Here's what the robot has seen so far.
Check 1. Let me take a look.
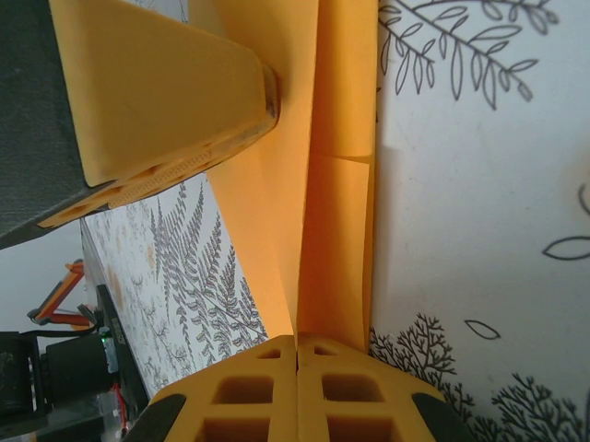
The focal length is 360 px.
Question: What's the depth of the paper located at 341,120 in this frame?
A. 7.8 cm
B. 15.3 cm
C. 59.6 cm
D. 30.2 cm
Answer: A

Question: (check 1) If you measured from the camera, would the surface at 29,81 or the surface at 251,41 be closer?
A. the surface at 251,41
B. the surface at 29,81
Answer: B

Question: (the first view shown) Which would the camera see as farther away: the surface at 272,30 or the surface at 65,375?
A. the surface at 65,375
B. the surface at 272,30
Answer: A

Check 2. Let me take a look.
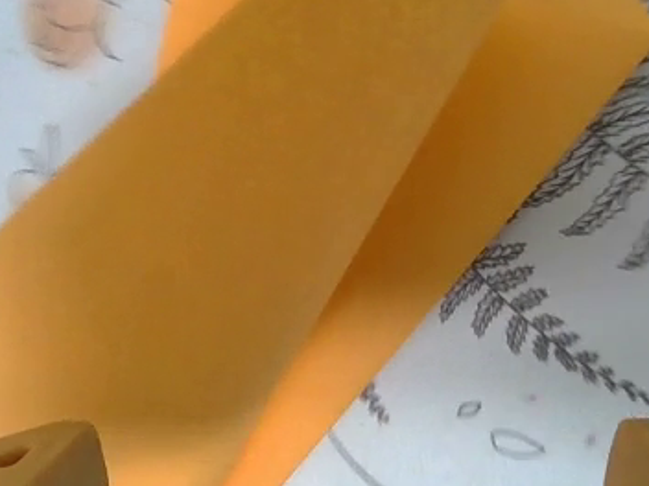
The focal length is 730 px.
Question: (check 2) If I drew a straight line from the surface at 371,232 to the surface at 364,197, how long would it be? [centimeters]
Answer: 1.9 cm

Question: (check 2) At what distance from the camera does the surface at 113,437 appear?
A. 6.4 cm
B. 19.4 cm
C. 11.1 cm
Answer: C

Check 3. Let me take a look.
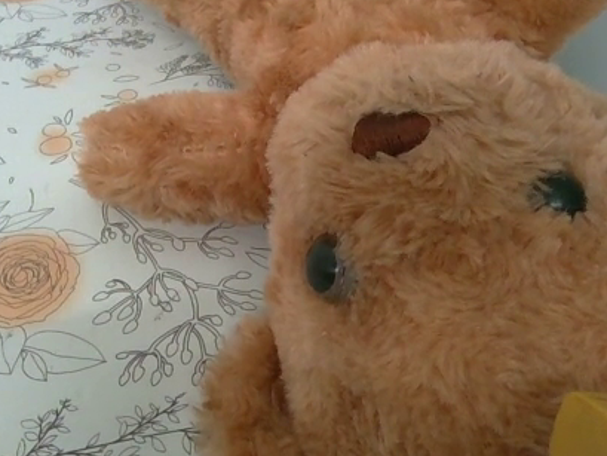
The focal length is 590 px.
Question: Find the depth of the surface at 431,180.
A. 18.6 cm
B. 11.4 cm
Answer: B

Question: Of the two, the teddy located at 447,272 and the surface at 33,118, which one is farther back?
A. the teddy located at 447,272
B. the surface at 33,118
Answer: B

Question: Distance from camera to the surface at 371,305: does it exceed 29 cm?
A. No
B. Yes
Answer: A

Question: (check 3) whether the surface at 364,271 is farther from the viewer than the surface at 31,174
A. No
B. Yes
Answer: A

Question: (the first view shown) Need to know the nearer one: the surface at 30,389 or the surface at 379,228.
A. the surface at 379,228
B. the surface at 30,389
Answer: A

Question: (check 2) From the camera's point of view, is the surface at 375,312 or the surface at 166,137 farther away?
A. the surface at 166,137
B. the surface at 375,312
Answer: B

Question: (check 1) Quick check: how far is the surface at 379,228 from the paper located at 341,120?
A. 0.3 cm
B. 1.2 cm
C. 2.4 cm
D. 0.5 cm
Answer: C

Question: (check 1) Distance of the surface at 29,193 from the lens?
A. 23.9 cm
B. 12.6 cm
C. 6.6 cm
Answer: C

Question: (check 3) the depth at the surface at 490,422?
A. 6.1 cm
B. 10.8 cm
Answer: B

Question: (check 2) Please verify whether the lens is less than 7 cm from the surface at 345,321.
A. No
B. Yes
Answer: A

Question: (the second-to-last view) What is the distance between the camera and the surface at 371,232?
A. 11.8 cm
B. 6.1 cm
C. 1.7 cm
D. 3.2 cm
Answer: A

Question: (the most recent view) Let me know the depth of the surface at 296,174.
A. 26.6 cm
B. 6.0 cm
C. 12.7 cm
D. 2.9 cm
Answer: C

